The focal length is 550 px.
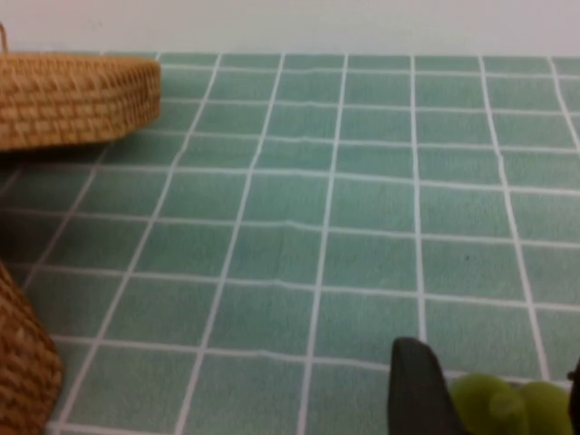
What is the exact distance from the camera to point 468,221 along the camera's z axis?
0.949 ft

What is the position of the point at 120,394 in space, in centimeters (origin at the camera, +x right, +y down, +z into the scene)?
(-6.8, 6.7, 22.5)

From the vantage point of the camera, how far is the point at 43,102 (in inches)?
8.93

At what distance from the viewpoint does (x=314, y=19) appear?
0.40m

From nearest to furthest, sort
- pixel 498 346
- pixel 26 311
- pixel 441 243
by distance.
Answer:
pixel 26 311 → pixel 498 346 → pixel 441 243

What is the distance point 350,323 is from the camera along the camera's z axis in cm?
24.6

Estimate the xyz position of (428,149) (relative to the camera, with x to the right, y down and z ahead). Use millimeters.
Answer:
(85, -49, 335)

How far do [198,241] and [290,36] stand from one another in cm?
20.1

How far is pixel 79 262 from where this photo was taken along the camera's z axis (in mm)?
278

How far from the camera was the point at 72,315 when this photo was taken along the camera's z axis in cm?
25.4

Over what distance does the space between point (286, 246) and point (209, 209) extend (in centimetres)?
5.2

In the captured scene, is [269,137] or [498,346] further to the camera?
[269,137]

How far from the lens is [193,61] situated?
1.373ft

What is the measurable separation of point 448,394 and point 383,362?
0.15 meters

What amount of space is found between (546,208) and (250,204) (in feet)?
0.52

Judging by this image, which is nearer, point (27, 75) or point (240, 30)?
point (27, 75)

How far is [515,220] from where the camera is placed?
289 millimetres

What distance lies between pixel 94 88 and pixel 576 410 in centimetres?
21.2

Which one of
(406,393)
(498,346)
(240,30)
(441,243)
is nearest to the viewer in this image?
(406,393)

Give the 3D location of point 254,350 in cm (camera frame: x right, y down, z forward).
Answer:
(-1.5, 5.2, 23.8)

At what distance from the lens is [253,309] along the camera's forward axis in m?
0.25

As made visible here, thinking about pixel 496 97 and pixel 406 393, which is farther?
pixel 496 97

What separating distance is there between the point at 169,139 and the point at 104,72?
0.11m
